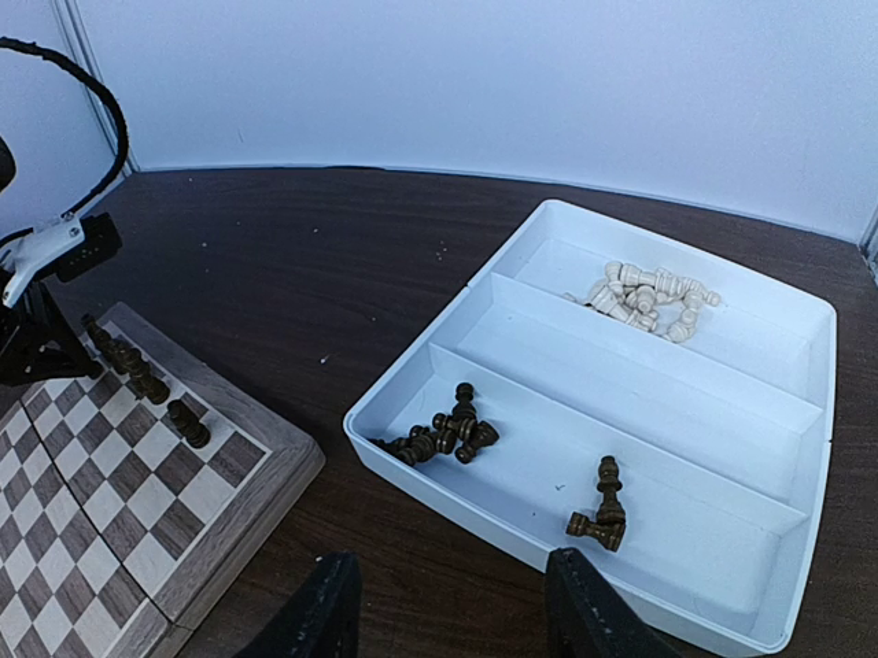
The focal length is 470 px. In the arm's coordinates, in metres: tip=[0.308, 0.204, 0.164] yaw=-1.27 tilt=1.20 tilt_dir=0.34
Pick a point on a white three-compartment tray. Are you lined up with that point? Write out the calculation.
White three-compartment tray: at (645, 377)
Spot straight below the gripper: (482, 642)
Offset right in the image ≈ 0.122 m
Offset up in the image ≈ 0.161 m
Image right, in the arm's axes = (cos(yaw), sin(yaw)) = (cos(-1.27), sin(-1.27)) = (0.296, -0.955)
Image up, in the arm's axes = (-sin(yaw), cos(yaw)) = (0.955, 0.296)
Move = offset right * image right + offset up * image up = 0.122 * (0.296, -0.955) + 0.161 * (0.955, 0.296) = (0.190, -0.069) m
New position = tip + move = (0.308, 0.204) + (0.190, -0.069) = (0.498, 0.135) m
Length of the move = sqrt(0.190^2 + (-0.069)^2) = 0.202 m
Lined up (within 0.02 m)? 0.202 >= 0.02, so no
